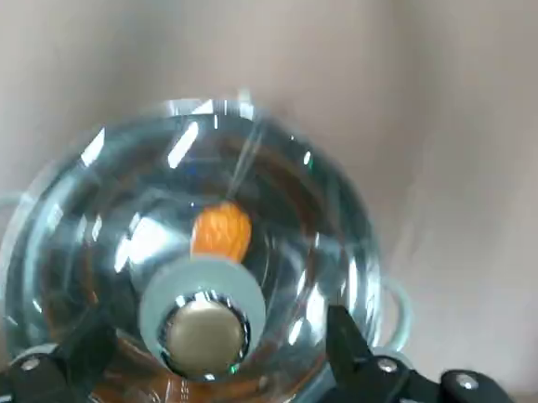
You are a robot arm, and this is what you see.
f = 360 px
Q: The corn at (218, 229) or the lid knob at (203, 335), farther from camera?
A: corn
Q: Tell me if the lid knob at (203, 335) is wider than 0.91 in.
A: yes
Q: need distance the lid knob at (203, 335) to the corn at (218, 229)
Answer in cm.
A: 11.2
